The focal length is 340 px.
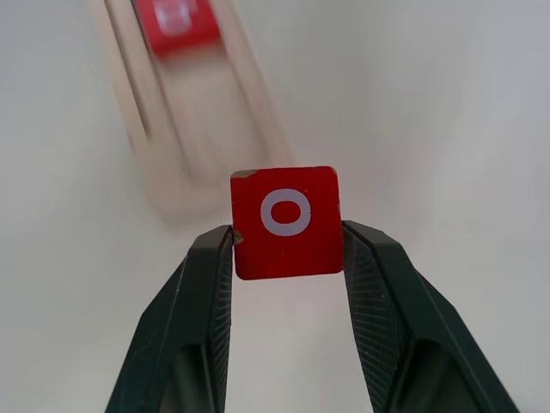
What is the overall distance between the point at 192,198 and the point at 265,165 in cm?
3.4

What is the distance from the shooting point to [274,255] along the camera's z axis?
0.095 m

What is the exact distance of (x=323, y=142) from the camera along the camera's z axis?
0.151 meters

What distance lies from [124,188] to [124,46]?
0.205 feet

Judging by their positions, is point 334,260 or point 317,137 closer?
point 334,260

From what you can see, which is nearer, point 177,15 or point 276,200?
point 276,200

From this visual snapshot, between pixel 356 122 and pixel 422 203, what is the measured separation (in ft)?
0.151

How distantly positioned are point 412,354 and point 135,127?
13.3 cm

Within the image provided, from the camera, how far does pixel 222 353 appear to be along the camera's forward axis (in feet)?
0.228

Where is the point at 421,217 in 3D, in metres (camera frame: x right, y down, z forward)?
(0.065, 0.005, 0.145)

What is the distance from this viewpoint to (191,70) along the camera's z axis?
0.501ft

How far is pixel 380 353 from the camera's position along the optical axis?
0.224 ft

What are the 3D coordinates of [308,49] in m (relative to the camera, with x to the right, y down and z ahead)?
(0.018, -0.074, 0.159)

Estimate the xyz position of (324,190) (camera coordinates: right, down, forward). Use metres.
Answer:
(0.016, -0.005, 0.099)

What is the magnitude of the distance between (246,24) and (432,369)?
0.512 ft

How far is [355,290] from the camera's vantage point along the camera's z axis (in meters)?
0.089

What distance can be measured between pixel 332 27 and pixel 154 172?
0.357 ft

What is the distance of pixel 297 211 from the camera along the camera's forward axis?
0.318ft

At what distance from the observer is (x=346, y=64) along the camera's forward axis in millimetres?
159

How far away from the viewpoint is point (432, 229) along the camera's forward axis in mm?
144

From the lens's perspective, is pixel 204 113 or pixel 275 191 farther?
pixel 204 113
